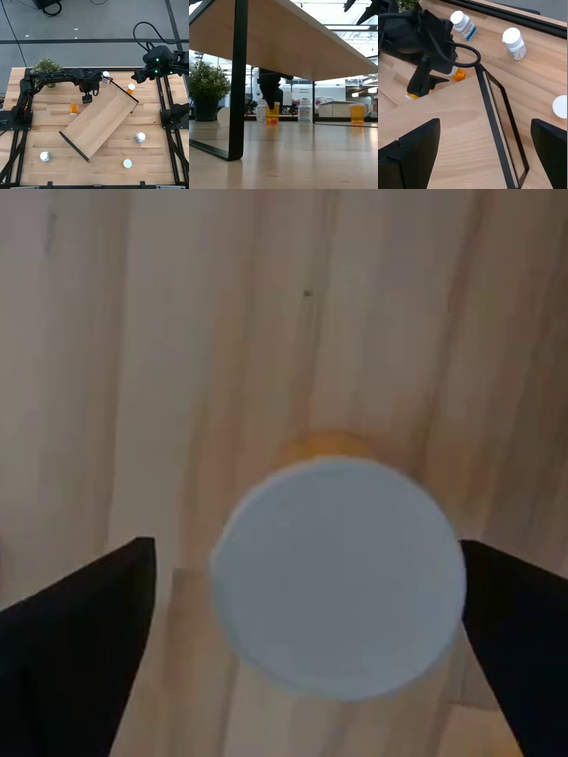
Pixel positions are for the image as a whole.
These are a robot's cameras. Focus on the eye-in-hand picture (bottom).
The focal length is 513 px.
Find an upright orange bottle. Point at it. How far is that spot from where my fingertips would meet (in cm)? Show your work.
Where the fingertips would meet: pixel (316, 566), depth ~ 11.0 cm
Upright orange bottle: pixel (340, 573), depth ~ 8.8 cm
Ahead = object depth - fingertip depth = 8.8 - 11.0 = -2.2 cm
Right of the fingertips ~ 0.2 cm
Down from the fingertips ~ -0.3 cm
Straight-line distance = sqrt(ahead**2 + right**2 + down**2) = sqrt((-2.2)**2 + 0.2**2 + (-0.3)**2) = 2.2 cm
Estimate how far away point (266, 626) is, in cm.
9.0
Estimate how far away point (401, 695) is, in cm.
16.8
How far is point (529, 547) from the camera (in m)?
0.153
